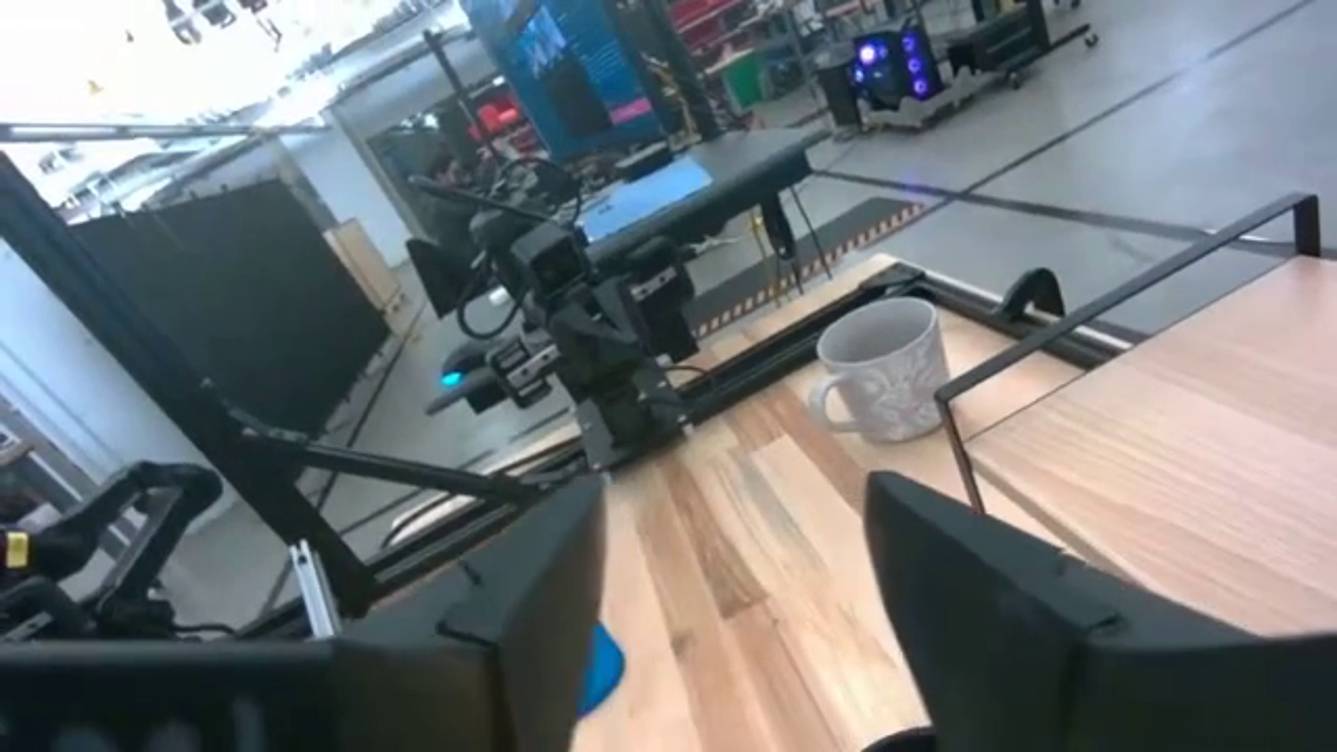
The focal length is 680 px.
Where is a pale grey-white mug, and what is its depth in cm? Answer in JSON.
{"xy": [865, 379], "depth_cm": 55.5}
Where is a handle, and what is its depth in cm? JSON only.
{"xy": [842, 427], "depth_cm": 58.5}
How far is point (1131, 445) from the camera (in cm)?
28.4
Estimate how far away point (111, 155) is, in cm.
383.7
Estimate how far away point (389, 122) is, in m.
4.293
